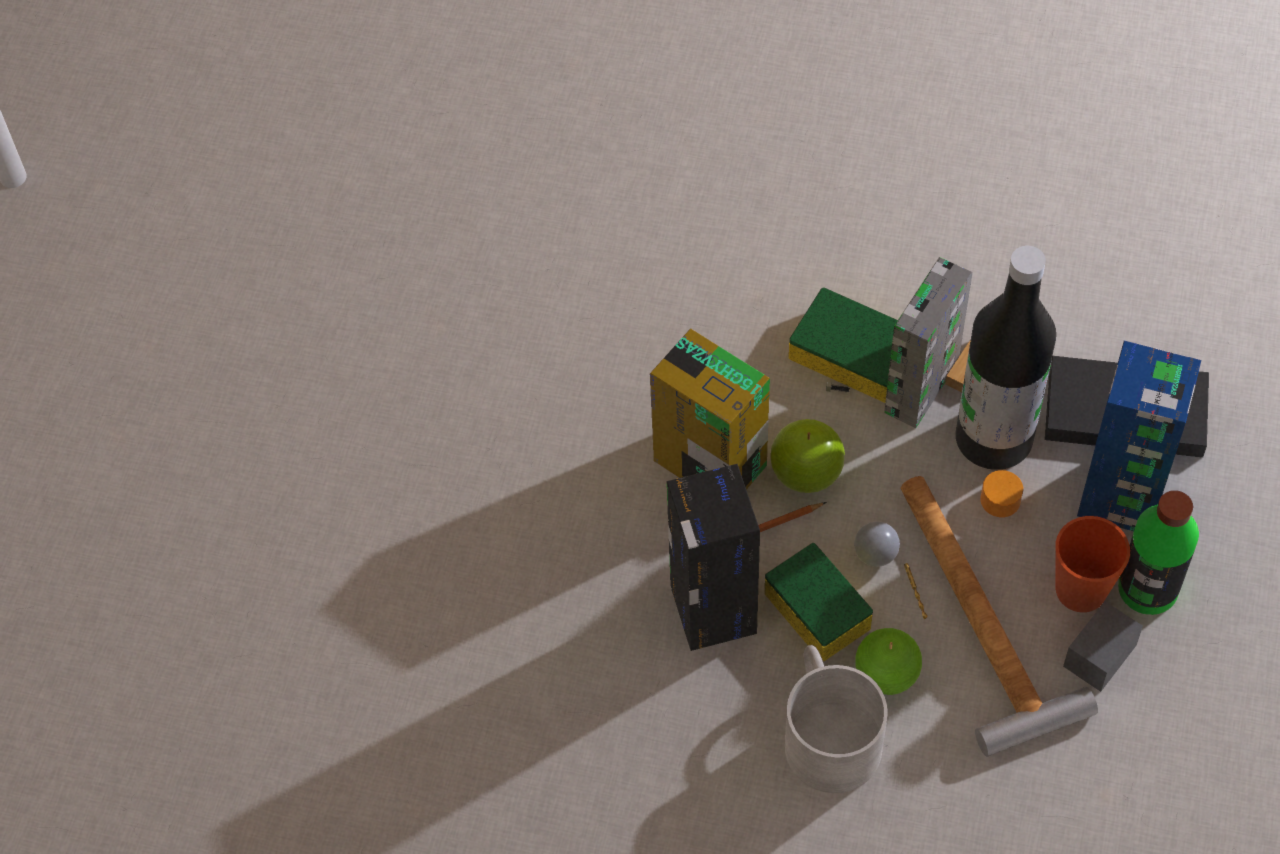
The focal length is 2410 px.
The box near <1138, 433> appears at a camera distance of 2.15 metres.
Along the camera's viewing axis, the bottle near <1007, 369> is 2.18 metres out.
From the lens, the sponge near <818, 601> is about 2.23 metres away.
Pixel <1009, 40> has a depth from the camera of 2.61 metres.
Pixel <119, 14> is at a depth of 2.66 metres.
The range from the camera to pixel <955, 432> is 2.36 metres.
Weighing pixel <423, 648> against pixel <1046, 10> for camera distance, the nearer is pixel <423, 648>.
